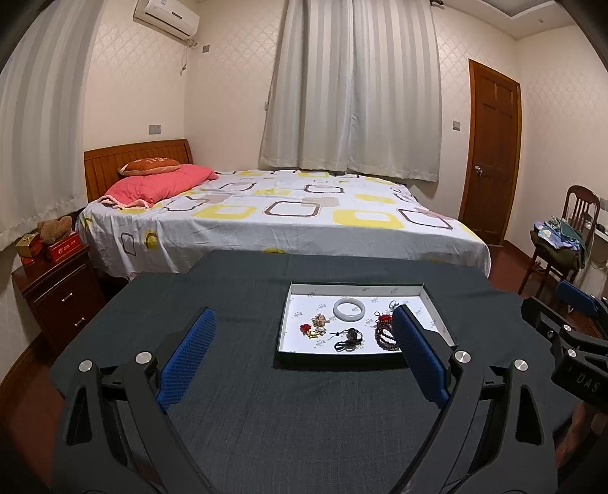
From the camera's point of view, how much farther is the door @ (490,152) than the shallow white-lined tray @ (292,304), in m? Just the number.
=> 1.23
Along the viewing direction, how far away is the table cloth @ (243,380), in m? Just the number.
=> 0.32
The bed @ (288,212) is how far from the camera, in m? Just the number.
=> 0.92
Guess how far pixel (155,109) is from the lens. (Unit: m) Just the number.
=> 1.50
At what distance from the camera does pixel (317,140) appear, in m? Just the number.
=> 1.90
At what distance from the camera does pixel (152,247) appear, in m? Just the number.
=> 0.85
